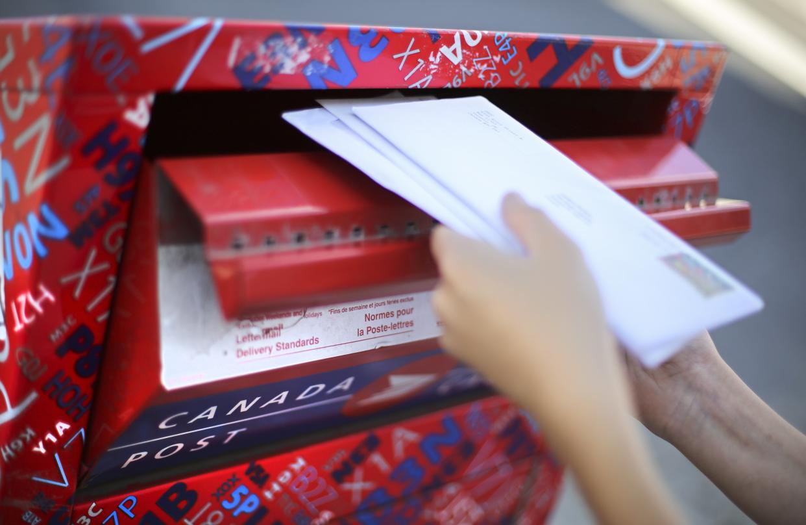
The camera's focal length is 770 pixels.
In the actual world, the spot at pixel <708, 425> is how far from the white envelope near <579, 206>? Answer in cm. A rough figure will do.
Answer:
~21 cm
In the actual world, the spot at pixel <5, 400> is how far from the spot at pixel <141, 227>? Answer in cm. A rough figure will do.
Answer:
~12 cm
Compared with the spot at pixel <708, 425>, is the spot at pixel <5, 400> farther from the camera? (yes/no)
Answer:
no
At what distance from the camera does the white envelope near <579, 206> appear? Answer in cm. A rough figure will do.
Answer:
~38 cm
